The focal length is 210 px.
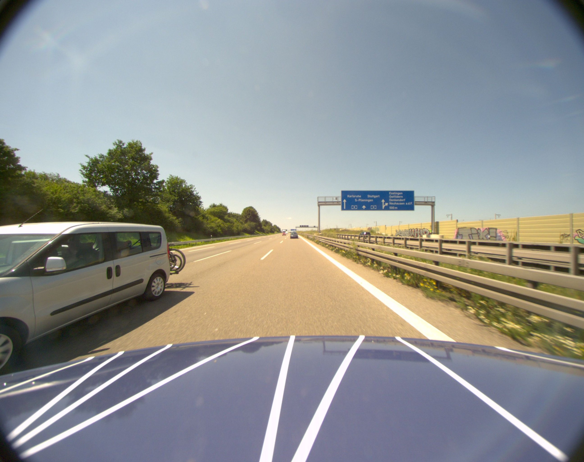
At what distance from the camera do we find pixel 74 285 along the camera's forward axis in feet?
10.1

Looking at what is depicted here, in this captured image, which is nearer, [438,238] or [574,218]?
[574,218]

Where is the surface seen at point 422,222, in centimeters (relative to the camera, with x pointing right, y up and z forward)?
(2877, 236, 4552)

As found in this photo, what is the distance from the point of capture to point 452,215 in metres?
60.8

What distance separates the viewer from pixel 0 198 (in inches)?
520

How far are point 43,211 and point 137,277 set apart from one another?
68.7ft

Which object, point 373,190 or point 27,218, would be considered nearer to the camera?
point 27,218

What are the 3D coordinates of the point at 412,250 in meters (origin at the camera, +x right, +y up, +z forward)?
(6.26, -0.92, 10.71)

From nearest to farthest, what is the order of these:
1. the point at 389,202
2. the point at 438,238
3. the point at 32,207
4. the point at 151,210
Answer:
the point at 32,207
the point at 151,210
the point at 438,238
the point at 389,202

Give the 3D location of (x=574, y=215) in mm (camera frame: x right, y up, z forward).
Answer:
(28105, 1733, 20469)

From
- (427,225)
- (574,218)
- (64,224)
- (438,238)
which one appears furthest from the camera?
(427,225)

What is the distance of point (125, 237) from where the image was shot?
13.5 ft

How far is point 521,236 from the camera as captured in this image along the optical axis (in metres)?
25.4

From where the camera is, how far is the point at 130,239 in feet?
13.9

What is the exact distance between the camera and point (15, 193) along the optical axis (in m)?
14.3

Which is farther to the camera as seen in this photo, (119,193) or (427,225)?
(427,225)

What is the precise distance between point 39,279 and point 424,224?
5323 centimetres

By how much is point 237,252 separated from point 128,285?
13185mm

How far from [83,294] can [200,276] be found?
5.18 m

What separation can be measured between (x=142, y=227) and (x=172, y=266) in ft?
90.6

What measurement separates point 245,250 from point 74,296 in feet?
53.4

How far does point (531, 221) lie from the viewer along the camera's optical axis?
954 inches

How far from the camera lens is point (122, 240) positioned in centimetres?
406
